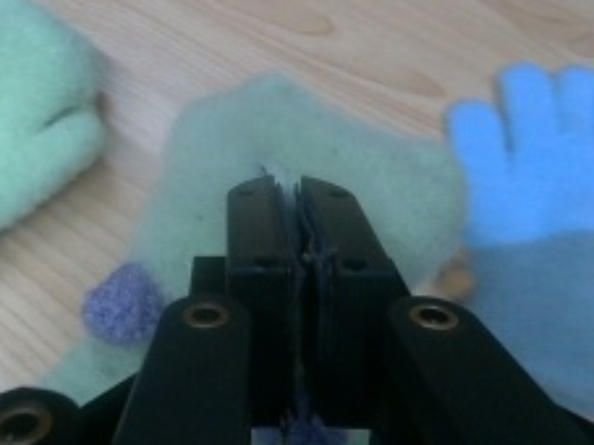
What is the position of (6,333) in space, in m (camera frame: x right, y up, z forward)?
(-0.092, -0.035, 0.171)

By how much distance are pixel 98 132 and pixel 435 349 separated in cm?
14.2

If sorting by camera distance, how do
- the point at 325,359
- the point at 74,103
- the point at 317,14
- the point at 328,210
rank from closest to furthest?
the point at 325,359 < the point at 328,210 < the point at 74,103 < the point at 317,14

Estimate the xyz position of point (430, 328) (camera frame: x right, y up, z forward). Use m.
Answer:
(0.016, -0.013, 0.073)

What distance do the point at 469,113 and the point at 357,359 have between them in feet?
0.524

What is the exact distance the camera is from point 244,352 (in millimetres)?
67

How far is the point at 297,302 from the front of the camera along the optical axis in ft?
0.286

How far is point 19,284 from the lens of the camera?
0.581 feet

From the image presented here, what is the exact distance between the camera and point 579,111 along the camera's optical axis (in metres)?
0.222

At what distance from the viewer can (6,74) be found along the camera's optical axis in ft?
0.569

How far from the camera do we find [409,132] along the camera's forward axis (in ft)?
0.717

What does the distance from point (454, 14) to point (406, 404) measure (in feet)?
0.693

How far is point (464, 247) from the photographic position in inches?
7.75

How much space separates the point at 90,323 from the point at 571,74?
0.658ft

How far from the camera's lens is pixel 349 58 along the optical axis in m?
0.227

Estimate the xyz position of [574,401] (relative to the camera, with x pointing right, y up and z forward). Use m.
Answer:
(0.078, -0.051, 0.174)

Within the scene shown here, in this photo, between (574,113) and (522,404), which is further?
(574,113)

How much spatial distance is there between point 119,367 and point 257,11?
14.9cm

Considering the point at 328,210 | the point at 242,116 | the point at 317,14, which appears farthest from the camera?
the point at 317,14

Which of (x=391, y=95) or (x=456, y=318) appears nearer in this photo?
(x=456, y=318)

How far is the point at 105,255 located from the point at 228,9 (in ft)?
0.371

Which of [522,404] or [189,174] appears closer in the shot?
[522,404]

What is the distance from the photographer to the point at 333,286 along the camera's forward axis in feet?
0.268
